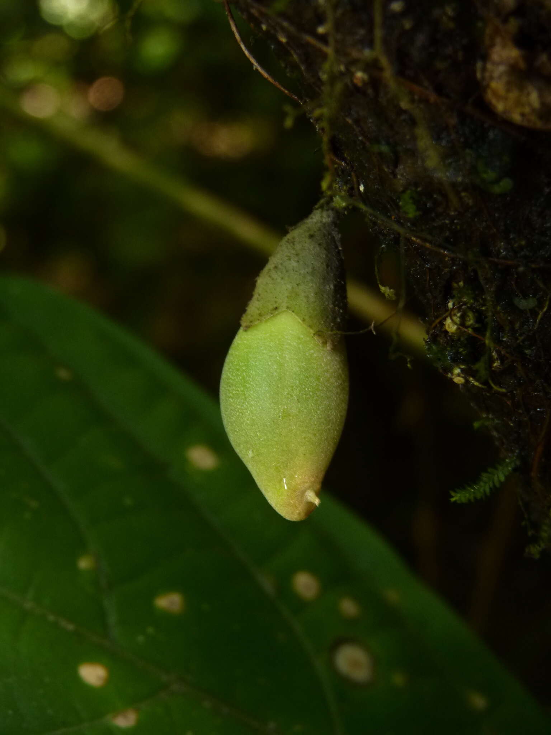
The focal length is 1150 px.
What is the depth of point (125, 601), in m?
0.210
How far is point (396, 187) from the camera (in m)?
0.146
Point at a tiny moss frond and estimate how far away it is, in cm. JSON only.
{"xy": [485, 482], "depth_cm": 16.2}
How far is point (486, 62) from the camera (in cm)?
13.3
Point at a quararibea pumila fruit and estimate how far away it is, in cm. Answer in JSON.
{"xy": [291, 370], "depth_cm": 15.5}
